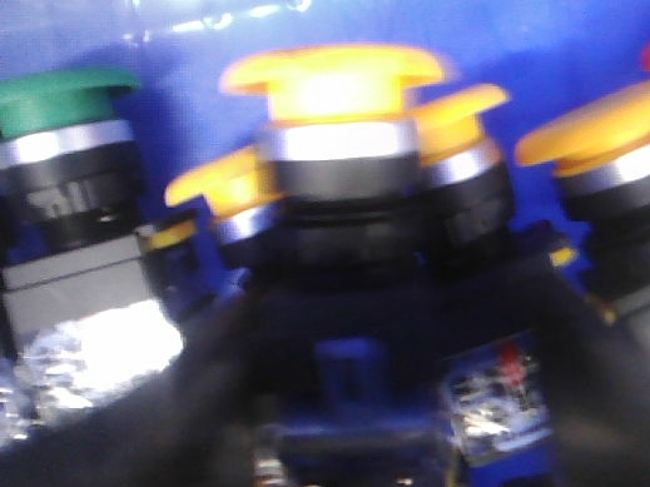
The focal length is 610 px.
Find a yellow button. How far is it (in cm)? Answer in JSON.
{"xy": [621, 122], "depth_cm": 12.6}
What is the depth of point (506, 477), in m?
0.15
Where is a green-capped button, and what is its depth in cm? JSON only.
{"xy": [56, 98], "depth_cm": 13.4}
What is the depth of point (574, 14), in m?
0.15
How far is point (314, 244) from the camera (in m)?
0.10
